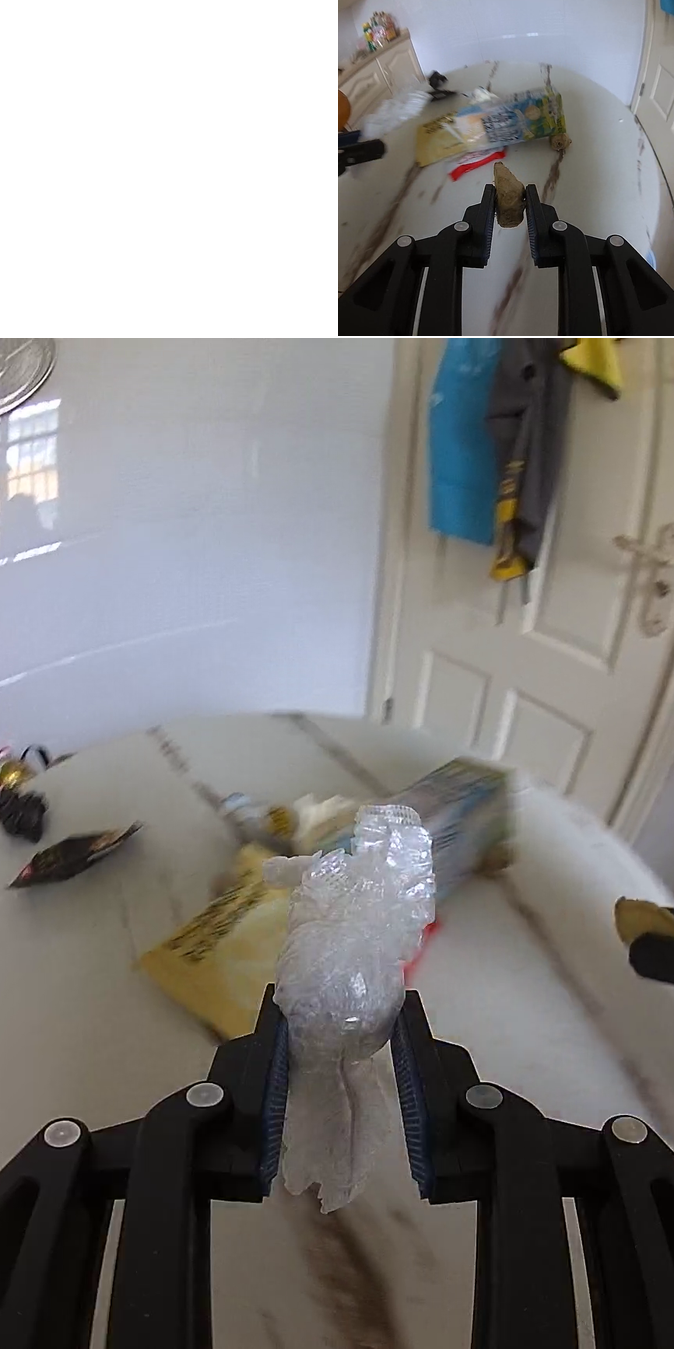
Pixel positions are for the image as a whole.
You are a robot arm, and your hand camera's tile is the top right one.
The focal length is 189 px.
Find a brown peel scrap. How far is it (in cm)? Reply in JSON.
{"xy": [507, 191], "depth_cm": 10.8}
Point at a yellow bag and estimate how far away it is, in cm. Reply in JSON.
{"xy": [437, 142], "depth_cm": 23.6}
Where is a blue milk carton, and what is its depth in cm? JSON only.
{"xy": [519, 121], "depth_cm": 18.5}
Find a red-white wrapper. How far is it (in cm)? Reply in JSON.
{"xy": [477, 162], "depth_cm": 20.8}
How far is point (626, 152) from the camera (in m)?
0.189
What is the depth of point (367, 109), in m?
0.789
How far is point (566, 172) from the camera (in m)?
0.186
